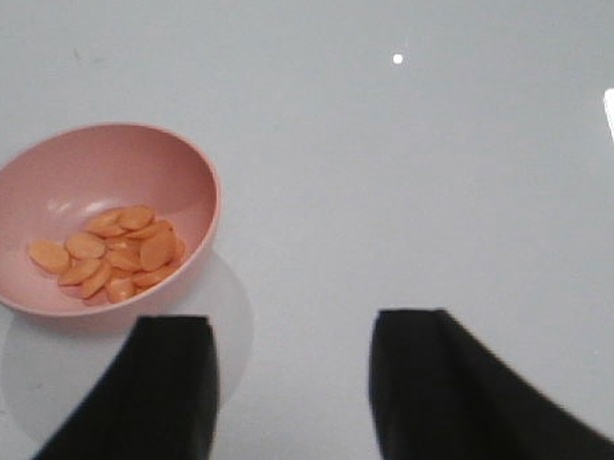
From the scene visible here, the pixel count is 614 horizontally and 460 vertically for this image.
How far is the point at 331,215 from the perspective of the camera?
41.8 cm

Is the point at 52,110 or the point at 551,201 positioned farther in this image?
the point at 52,110

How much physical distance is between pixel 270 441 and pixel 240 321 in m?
0.068

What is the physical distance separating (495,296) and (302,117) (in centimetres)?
18.7

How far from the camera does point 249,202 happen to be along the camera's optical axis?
0.423 metres

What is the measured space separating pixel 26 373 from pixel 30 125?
7.89 inches

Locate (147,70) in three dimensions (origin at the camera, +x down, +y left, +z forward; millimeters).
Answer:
(-126, 126, 510)

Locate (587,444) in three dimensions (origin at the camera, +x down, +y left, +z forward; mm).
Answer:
(25, -32, 80)

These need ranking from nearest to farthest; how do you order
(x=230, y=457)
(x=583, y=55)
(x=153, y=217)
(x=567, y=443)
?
(x=567, y=443) → (x=230, y=457) → (x=153, y=217) → (x=583, y=55)

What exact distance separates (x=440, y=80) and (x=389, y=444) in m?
0.435

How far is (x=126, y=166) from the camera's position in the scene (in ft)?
1.314

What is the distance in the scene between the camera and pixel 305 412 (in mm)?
338

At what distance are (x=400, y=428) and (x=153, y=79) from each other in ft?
1.481

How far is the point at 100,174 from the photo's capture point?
0.401 metres

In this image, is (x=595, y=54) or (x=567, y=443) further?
(x=595, y=54)

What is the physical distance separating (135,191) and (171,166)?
0.111ft

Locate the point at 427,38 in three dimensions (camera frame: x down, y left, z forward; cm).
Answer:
(-15.8, -9.9, 53.7)

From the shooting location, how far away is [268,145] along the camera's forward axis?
457 mm

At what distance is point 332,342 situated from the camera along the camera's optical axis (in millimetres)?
362

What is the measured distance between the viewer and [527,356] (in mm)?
361

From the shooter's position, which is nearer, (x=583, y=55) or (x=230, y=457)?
(x=230, y=457)

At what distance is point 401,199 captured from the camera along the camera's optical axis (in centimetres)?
42.7

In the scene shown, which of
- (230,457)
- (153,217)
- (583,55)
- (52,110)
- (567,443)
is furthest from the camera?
(583,55)
